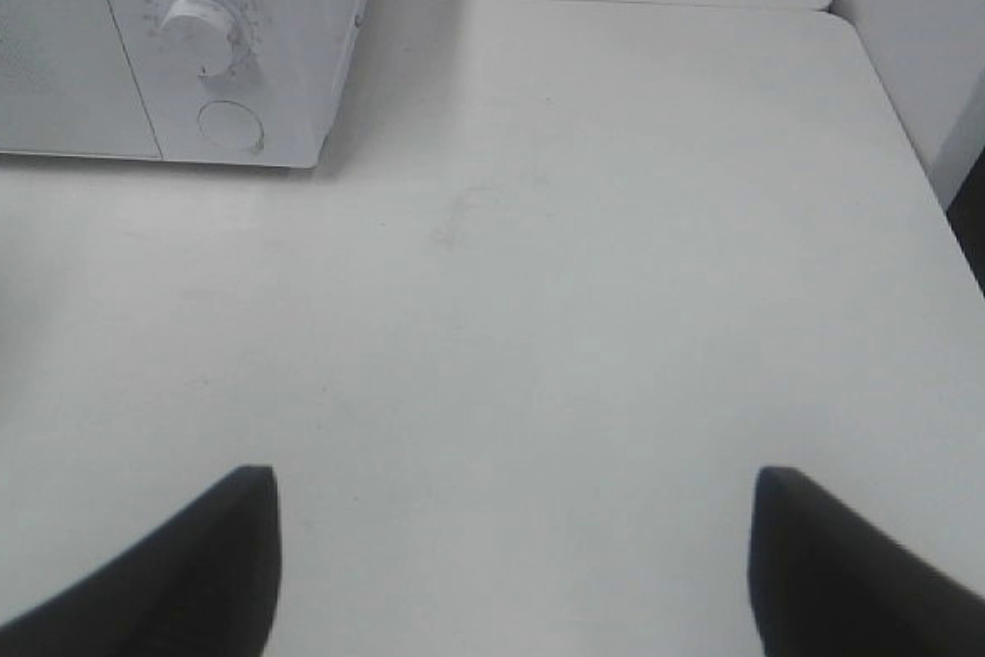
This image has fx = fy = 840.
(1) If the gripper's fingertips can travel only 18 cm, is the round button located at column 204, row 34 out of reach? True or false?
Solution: True.
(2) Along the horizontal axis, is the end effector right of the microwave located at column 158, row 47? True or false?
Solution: True.
